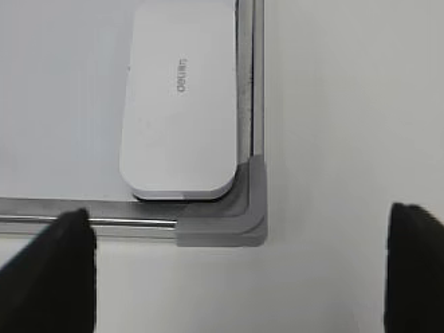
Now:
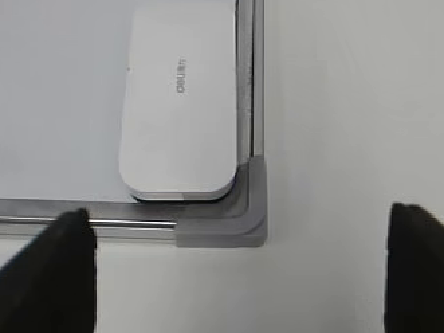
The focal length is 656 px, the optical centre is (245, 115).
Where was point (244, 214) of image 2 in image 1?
[245, 213]
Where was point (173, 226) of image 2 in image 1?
[174, 225]
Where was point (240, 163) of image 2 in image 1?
[241, 162]
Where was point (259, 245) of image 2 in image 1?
[259, 244]
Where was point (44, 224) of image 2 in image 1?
[45, 224]
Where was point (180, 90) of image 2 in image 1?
[180, 90]
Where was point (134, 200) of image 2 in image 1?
[135, 199]
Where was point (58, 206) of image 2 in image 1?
[58, 205]
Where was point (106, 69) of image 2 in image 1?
[107, 68]
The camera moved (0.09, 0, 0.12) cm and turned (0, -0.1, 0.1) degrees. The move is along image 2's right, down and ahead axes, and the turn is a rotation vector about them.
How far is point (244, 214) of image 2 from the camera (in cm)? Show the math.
Match in image 1: (245, 213)
Lens distortion: small
Without the rotation = (245, 213) rotated by (0, 0.1, -0.1) degrees = (246, 213)
Parallax in x = 246 - 244 = 2 px, too small to triangulate
Estimated depth ~ 33.9 cm
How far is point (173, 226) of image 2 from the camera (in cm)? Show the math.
Match in image 1: (174, 225)
Lens distortion: small
Without the rotation = (174, 225) rotated by (0, 0.1, -0.1) degrees = (175, 225)
Parallax in x = 175 - 173 = 2 px, too small to triangulate
Estimated depth ~ 33.5 cm
